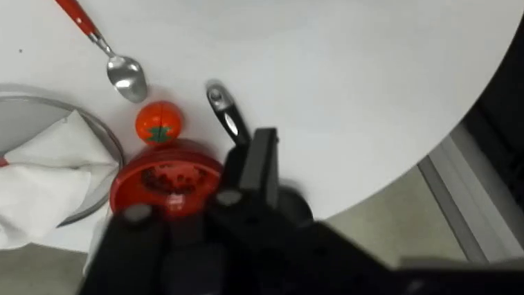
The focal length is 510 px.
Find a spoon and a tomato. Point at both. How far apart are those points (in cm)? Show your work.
Spoon: pixel (88, 29), depth ≈ 58.1 cm
Tomato: pixel (158, 122), depth ≈ 64.9 cm
Offset across the image ≈ 12.5 cm
Depth offset = 64.9 - 58.1 = 6.8 cm
Distance = sqrt(offset across the image^2 + depth offset^2) = sqrt(12.5^2 + 6.8^2) = 14.2 cm
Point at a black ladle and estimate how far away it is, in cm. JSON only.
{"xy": [228, 114], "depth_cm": 67.9}
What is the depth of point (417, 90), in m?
0.754
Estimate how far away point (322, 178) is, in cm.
82.5
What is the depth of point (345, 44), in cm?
67.6
